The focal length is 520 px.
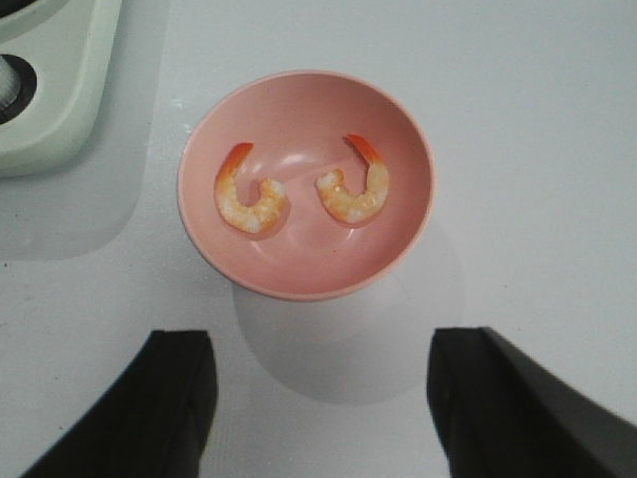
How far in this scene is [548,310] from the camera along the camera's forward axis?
0.303 meters

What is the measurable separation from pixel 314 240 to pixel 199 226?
0.247 ft

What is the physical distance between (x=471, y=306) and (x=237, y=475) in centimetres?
15.9

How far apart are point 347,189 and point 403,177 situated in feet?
0.123

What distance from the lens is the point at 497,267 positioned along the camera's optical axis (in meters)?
0.313

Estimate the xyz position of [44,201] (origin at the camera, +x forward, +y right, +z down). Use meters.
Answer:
(0.335, -0.177, -0.025)

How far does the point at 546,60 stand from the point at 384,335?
0.231 m

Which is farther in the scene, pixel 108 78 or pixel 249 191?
pixel 108 78

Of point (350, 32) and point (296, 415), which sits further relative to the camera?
point (350, 32)

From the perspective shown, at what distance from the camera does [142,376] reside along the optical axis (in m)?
0.091

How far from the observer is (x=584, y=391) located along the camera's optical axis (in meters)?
0.285

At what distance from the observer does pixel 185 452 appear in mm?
88

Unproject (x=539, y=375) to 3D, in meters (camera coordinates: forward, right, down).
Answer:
(0.089, 0.037, 0.023)

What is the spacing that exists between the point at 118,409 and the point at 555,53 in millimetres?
387

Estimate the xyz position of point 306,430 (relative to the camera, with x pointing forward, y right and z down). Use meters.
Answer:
(0.281, -0.007, 0.102)

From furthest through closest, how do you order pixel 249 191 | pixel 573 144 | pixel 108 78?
pixel 108 78 → pixel 573 144 → pixel 249 191

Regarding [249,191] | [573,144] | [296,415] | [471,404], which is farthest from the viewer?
[573,144]

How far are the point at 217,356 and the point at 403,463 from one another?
115 millimetres

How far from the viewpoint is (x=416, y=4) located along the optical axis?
0.392 meters

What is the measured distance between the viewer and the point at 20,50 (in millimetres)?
306

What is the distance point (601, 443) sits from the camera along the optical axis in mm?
72

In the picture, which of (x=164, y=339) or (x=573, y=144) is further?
(x=573, y=144)

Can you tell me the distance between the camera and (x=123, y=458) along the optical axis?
0.074 m
